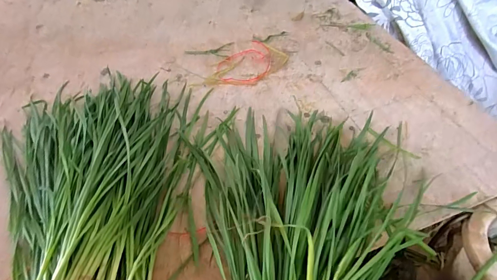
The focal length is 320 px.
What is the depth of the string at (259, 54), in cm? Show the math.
Endpoints: (221, 83), (270, 51)
Actual size: about 12.1 cm
Apparent size = sqrt((270 - 221)^2 + (83 - 51)^2) = 59 px
Distance = focal length * actual size / apparent size = 320 * 12.1 / 59 = 65.6 cm
